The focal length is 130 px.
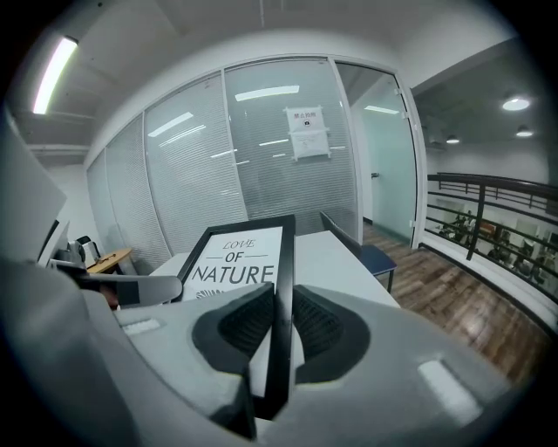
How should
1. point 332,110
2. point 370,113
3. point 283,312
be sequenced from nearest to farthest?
point 283,312
point 332,110
point 370,113

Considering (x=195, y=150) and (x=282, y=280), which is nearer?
(x=282, y=280)

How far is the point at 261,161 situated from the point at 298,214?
2.045ft

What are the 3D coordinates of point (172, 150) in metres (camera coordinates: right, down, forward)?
(-1.181, -0.753, 1.107)

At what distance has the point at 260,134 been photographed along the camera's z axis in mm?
1105

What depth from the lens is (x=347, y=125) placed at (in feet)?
3.54

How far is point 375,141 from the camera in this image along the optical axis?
5.642 feet

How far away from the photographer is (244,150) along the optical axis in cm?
114.5

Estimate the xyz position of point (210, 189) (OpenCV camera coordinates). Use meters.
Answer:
(-0.706, -0.301, 1.230)

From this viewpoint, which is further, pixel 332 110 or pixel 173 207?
pixel 173 207

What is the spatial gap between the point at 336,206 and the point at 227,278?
4.403 feet

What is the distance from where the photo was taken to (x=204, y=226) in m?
1.32

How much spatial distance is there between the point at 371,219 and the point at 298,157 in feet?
7.42

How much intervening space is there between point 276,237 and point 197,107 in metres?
1.71

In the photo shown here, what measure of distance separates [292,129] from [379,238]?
2206mm

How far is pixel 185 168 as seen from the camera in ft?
3.82

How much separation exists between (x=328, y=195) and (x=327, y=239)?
2.492ft

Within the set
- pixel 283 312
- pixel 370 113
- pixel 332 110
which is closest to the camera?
pixel 283 312

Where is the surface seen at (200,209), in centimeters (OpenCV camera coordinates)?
(-85.2, -11.2, 127.5)

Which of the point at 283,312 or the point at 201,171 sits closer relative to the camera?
the point at 283,312

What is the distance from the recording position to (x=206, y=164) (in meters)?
1.17

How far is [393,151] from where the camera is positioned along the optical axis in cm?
145.9

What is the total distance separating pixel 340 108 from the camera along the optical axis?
1034 millimetres
